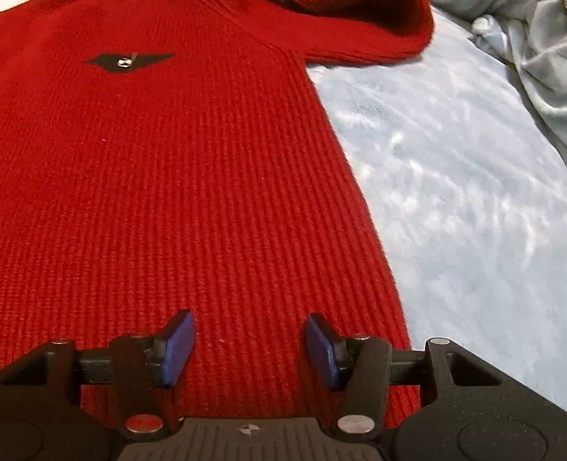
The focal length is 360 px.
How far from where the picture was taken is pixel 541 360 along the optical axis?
0.595ft

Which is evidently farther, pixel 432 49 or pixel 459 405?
pixel 432 49

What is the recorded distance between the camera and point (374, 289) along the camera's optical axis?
0.158 m

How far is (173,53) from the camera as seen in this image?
0.825 ft

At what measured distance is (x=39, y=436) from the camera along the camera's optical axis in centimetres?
4.4

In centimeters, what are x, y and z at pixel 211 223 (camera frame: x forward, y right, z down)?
(18.0, -3.6, -0.4)

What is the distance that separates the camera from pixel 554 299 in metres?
0.207

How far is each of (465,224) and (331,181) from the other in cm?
10.6

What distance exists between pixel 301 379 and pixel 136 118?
184mm

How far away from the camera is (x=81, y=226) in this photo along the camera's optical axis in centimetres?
16.5

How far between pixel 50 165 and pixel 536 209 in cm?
36.6

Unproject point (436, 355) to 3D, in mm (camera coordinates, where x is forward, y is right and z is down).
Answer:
(84, 41, 32)

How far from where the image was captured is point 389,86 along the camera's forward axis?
1.004 ft

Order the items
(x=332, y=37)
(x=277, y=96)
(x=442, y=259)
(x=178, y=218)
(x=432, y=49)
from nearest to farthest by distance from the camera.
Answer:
(x=178, y=218)
(x=442, y=259)
(x=277, y=96)
(x=332, y=37)
(x=432, y=49)

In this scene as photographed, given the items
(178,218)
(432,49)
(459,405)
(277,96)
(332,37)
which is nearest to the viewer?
(459,405)

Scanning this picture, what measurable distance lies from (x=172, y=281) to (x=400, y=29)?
355mm

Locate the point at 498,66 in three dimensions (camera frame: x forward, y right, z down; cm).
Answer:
(38.3, 29.4, -21.8)

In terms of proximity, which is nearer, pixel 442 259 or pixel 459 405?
pixel 459 405

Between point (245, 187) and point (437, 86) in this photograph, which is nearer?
point (245, 187)

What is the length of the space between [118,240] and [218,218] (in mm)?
53

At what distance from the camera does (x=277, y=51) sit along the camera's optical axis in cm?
27.7

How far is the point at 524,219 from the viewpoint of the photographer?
0.242m

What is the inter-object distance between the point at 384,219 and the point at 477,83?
0.852 feet
